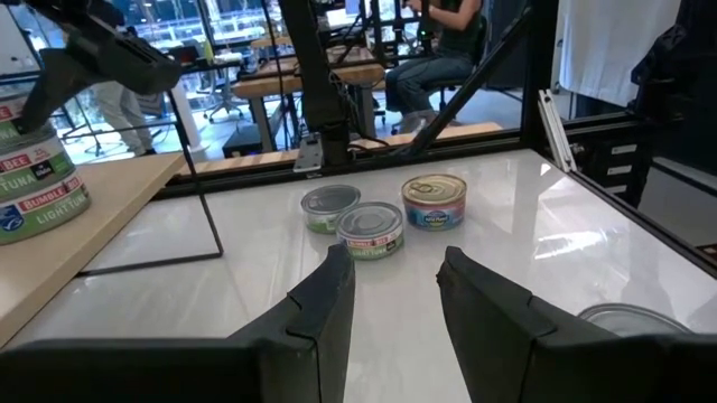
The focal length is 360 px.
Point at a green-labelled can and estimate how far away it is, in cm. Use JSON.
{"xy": [40, 211], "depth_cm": 26.4}
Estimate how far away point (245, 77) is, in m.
1.923
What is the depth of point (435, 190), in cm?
47.7
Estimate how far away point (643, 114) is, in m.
0.666
